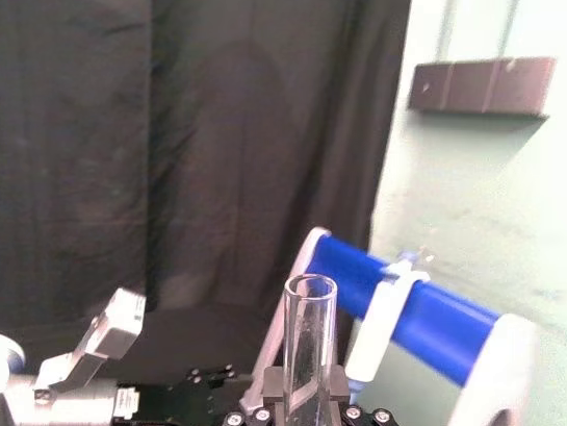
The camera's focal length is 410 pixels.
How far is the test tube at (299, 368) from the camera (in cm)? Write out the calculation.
True size ≈ 1.5 cm
Endpoints: (283, 368), (329, 369)
Size in the image = √((329 − 283)² + (369 − 368)²) = 46 px
Distance from the camera = focal length × true size / size in the image = 410 × 1.5 / 46 = 13.4 cm
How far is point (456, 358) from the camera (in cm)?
36.2
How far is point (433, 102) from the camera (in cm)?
78.0
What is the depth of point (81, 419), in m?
0.371
